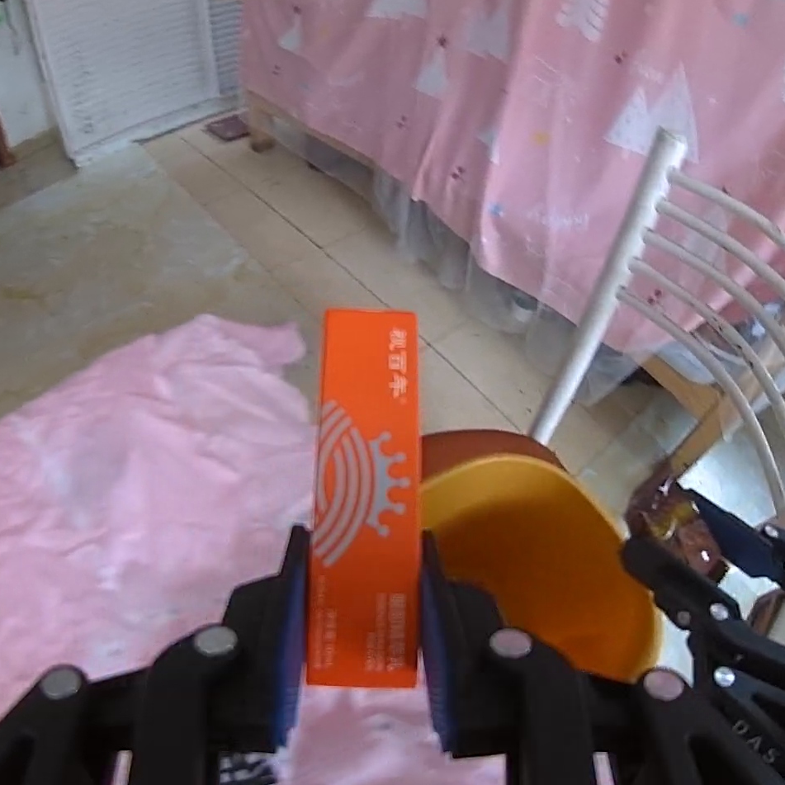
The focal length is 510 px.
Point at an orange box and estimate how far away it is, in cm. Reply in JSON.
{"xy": [368, 452], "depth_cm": 11.2}
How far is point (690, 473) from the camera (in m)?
1.121
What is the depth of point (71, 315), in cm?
136.6
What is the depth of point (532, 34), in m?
0.799
